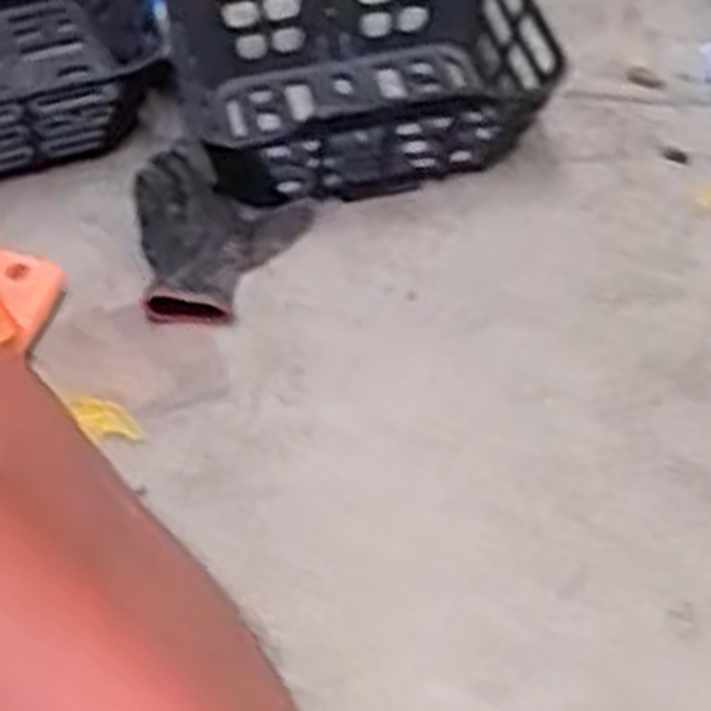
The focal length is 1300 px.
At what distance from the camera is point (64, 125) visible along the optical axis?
1.148 metres

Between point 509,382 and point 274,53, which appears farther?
point 274,53

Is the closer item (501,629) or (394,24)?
(501,629)

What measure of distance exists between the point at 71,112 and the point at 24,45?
0.137 meters

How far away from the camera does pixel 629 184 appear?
1105mm

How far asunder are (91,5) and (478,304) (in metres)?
0.488

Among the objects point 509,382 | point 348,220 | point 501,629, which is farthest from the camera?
point 348,220

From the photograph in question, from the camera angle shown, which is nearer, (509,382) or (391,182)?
(509,382)

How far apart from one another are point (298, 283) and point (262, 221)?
6.8 centimetres

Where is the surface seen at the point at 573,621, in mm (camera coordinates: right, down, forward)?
(145, 178, 877)

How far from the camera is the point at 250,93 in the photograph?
1.192 metres

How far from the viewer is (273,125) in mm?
1170

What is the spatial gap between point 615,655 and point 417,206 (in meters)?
0.426

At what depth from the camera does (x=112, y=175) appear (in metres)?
1.119

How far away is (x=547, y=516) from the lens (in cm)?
93.1

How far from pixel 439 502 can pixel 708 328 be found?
265 millimetres

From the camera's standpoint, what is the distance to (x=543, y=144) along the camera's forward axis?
45.02 inches

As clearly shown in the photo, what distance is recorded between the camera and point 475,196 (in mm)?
1116

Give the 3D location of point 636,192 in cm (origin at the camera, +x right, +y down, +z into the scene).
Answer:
(23.4, -13.6, 110.2)

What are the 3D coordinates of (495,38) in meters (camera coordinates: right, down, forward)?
(0.123, -0.279, 1.154)

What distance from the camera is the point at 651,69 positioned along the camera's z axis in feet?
3.948

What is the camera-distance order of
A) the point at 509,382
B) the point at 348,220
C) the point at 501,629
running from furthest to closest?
1. the point at 348,220
2. the point at 509,382
3. the point at 501,629

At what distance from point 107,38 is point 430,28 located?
30.3 centimetres
